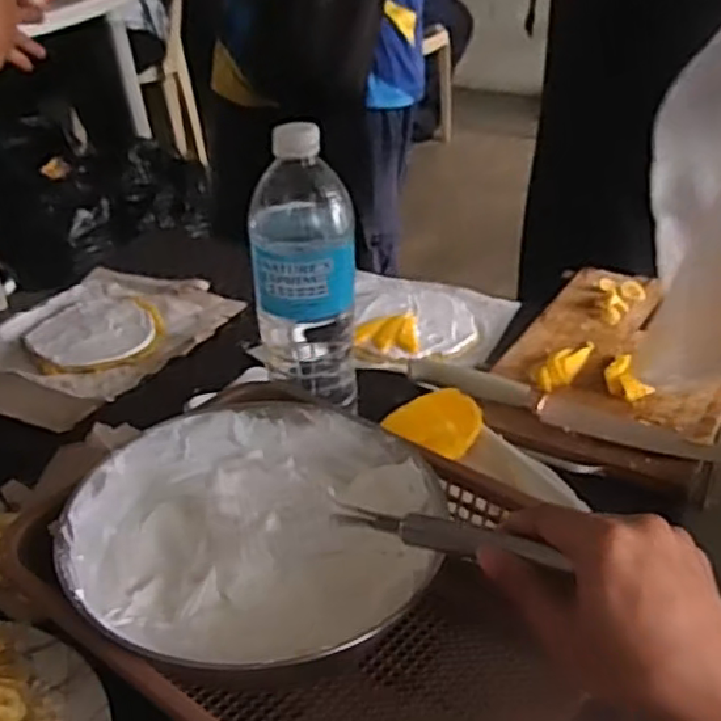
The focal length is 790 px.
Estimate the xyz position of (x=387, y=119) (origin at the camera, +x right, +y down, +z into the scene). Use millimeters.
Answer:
(38, -358, 1380)

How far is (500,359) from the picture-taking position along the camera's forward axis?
78.8 cm

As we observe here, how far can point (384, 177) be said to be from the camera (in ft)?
4.678

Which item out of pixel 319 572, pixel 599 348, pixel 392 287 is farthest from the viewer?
pixel 392 287

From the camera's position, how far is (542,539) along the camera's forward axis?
377 millimetres

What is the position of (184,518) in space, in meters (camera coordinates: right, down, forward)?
(-0.121, 0.108, 0.529)

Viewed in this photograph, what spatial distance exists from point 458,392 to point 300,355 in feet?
0.514

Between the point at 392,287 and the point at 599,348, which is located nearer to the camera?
the point at 599,348

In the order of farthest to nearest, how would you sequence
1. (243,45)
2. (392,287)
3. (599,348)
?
1. (243,45)
2. (392,287)
3. (599,348)

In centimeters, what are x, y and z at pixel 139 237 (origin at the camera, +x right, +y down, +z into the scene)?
(-65.1, -33.8, 244.5)

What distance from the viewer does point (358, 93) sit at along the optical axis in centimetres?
132.4

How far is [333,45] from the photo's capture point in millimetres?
1261

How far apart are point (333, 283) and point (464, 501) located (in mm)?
193

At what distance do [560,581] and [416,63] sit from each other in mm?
1158

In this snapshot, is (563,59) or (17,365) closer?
(17,365)

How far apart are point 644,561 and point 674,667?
47 mm

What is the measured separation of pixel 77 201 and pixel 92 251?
126 millimetres

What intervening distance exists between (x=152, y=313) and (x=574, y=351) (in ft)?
1.422

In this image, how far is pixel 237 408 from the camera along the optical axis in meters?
0.583

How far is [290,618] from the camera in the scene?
0.479 m

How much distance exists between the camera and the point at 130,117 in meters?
2.456

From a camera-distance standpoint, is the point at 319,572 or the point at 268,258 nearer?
the point at 319,572

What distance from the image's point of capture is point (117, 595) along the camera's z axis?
1.541ft
